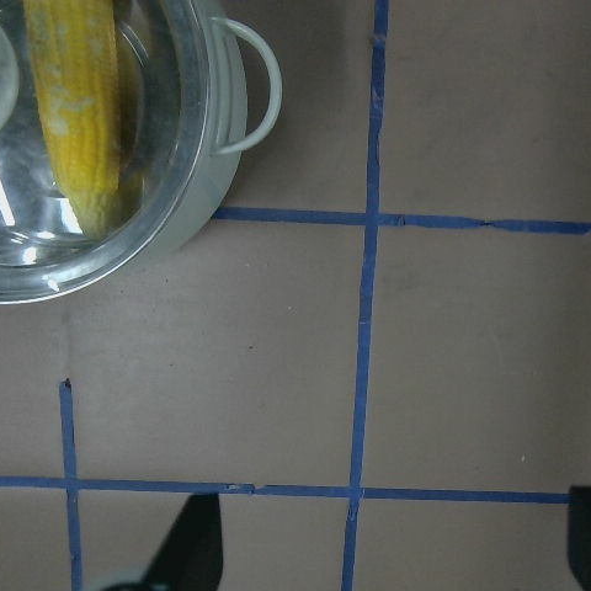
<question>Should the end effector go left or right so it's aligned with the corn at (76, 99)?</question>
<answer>Left</answer>
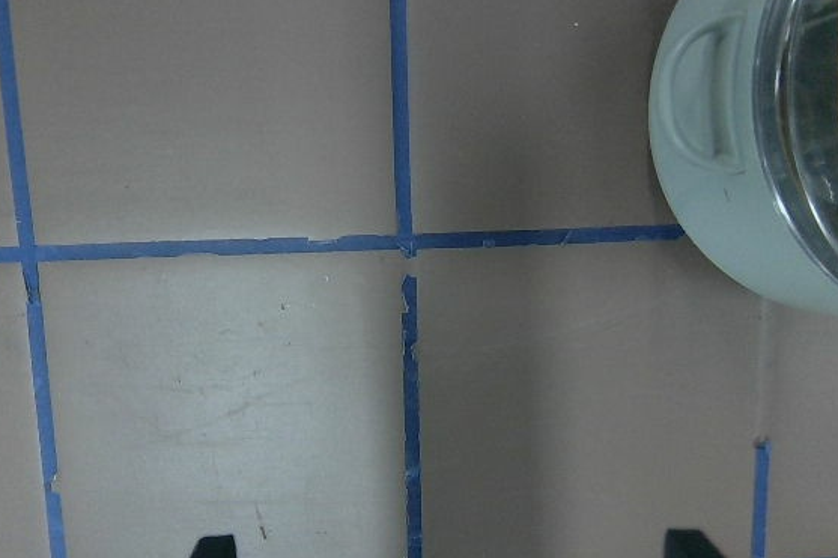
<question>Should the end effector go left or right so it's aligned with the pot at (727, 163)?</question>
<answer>Right</answer>
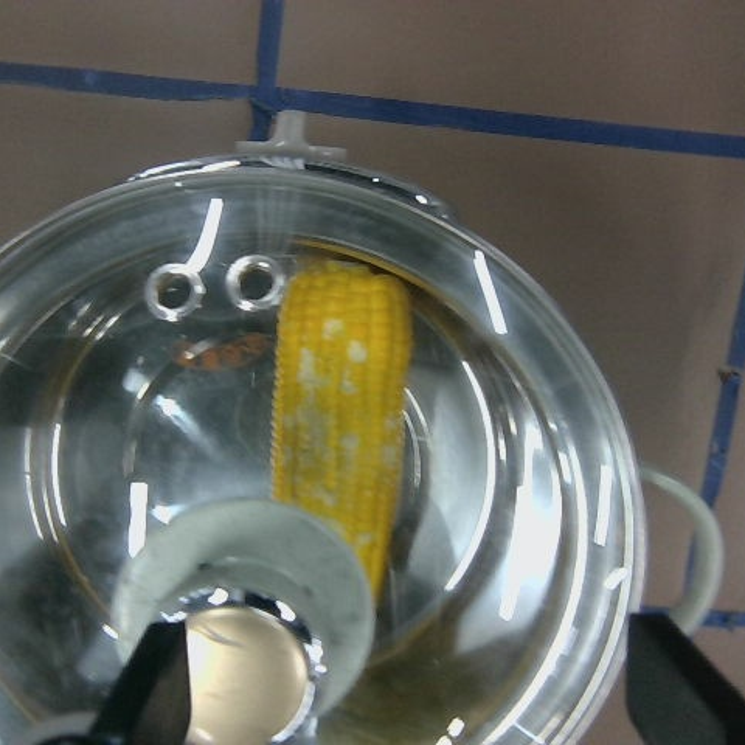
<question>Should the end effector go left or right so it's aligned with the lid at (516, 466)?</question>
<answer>Right</answer>
